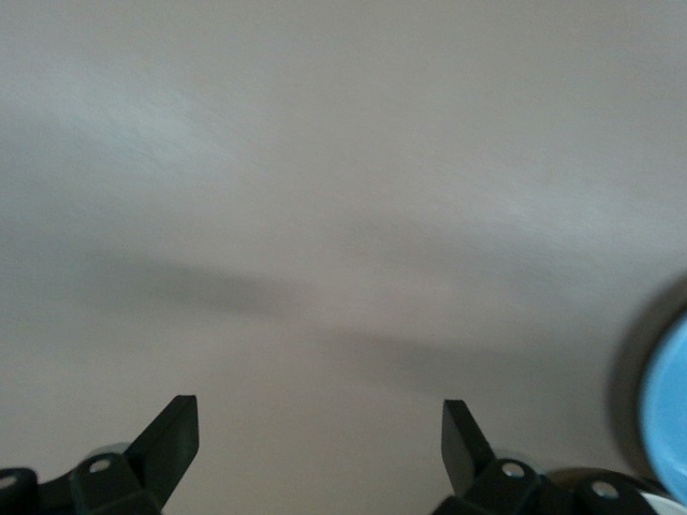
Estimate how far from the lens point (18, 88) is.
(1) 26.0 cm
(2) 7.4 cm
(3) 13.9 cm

(1)

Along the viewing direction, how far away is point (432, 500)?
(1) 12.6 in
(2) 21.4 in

(1)

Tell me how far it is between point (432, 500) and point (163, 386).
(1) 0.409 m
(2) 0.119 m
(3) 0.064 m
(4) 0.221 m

(4)

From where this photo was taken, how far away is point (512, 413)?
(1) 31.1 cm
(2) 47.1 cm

(1)

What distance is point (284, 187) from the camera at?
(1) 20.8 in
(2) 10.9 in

(2)

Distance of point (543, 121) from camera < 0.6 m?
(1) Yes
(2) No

(1)

